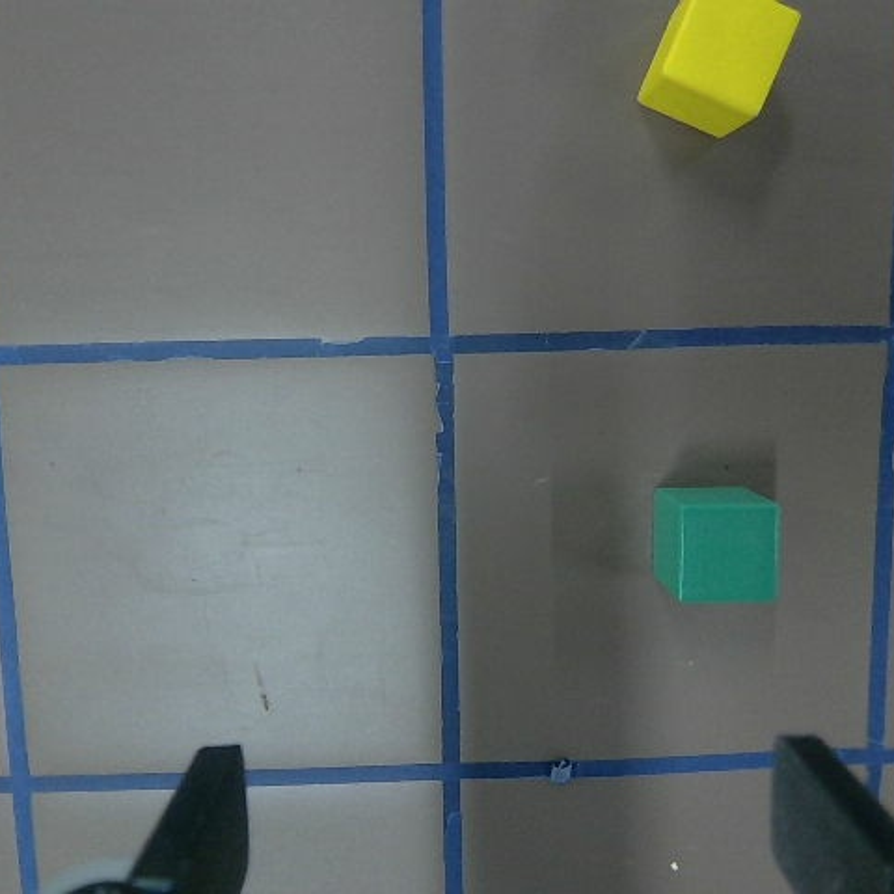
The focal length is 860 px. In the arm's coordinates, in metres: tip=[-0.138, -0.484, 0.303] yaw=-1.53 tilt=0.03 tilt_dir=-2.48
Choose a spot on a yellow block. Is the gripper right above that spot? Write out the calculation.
Yellow block: pixel (721, 51)
Going straight down, the gripper lands at: (450, 485)
Gap right in the picture ~ 0.121 m
Gap up in the picture ~ 0.205 m
Picture right, in the arm's axes = (cos(yaw), sin(yaw)) = (cos(-1.53), sin(-1.53)) = (0.041, -0.999)
Picture up, in the arm's axes = (-sin(yaw), cos(yaw)) = (0.999, 0.041)
Move = gap right * picture right + gap up * picture up = 0.121 * (0.041, -0.999) + 0.205 * (0.999, 0.041) = (0.210, -0.112) m
Goal = tip + move = (-0.138, -0.484) + (0.210, -0.112) = (0.072, -0.596) m
Distance to move = sqrt(0.210**2 + (-0.112)**2) = 0.238 m
Lined up (within 0.02 m)? 0.238 >= 0.02, so no
